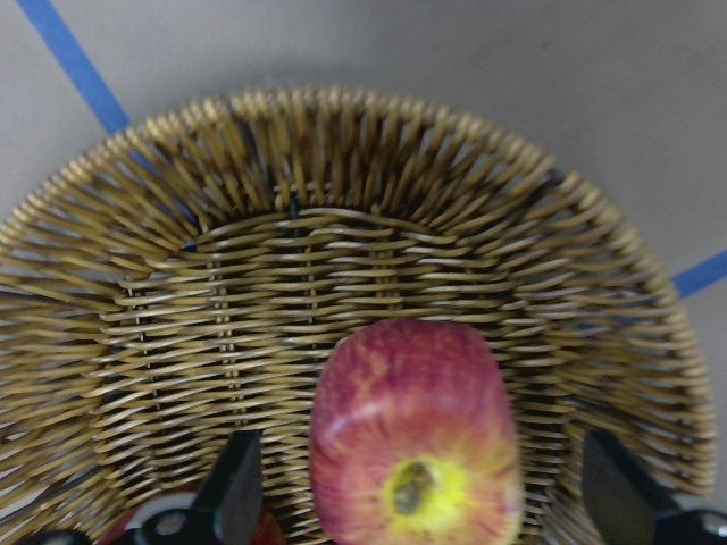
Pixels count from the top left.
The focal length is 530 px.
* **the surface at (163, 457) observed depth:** 8.6 inches.
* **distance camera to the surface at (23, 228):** 6.5 inches.
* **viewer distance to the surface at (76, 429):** 8.3 inches.
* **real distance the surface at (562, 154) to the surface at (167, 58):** 5.6 inches.
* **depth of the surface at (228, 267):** 7.8 inches.
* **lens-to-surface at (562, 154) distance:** 7.5 inches.
